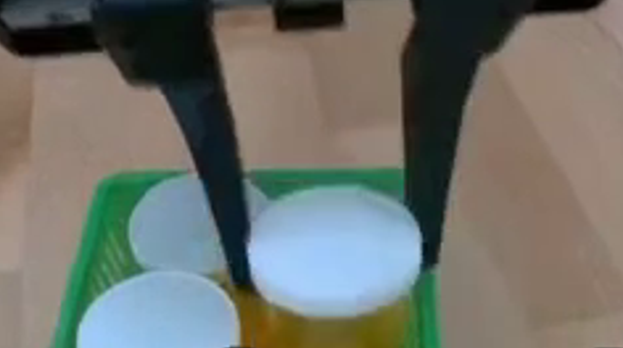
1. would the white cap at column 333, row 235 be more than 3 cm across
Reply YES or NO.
YES
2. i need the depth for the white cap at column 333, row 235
22.5 cm
